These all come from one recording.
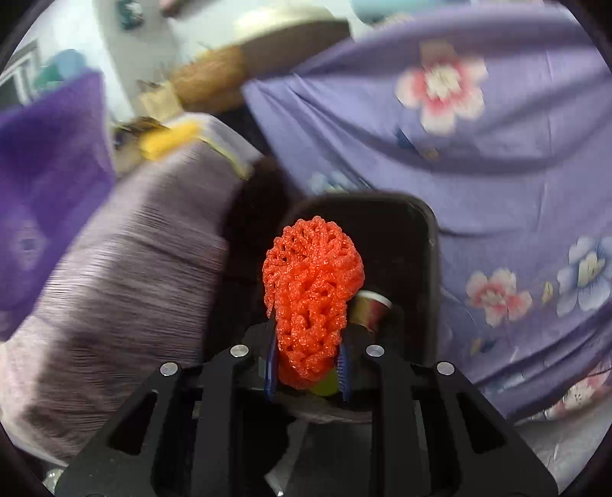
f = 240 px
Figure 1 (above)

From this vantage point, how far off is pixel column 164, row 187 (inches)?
7.0
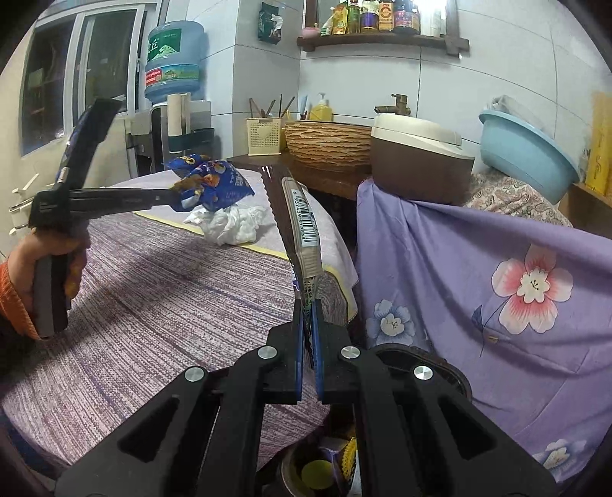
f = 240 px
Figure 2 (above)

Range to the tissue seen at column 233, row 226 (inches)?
11.5
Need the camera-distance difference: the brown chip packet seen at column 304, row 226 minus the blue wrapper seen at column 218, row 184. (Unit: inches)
-6.1
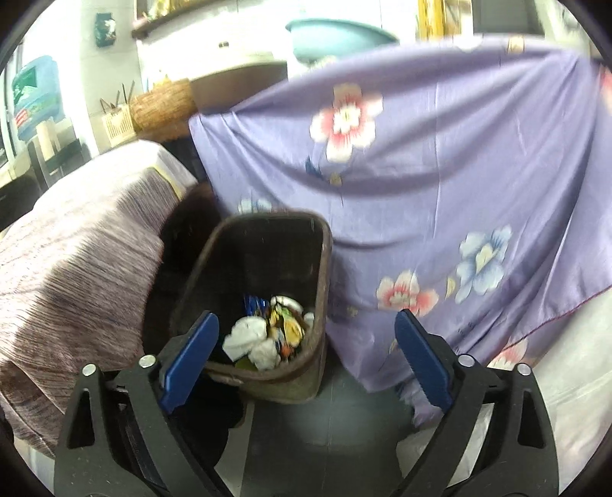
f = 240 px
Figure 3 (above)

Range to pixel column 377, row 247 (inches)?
19.7
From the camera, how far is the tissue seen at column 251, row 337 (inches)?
14.9
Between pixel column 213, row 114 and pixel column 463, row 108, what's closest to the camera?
pixel column 463, row 108
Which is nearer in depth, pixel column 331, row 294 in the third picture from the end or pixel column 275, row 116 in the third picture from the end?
pixel column 331, row 294 in the third picture from the end
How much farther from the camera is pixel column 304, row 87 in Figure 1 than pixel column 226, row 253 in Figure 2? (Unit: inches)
4.6
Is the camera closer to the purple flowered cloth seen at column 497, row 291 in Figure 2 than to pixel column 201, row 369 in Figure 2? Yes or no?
no
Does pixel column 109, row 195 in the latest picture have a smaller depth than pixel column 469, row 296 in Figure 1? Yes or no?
yes
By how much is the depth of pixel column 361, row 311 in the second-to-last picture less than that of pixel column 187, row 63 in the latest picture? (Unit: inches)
5.9
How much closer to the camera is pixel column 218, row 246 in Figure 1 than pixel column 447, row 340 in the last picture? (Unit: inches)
5.5
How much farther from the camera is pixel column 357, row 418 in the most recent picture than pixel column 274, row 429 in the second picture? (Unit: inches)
16.8
